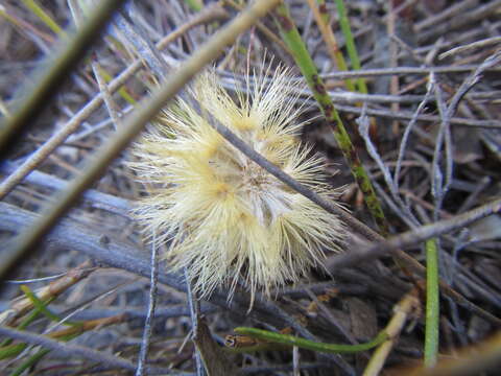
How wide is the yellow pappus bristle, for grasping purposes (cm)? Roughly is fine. 3
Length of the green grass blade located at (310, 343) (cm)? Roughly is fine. 2
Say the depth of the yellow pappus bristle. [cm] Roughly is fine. 8
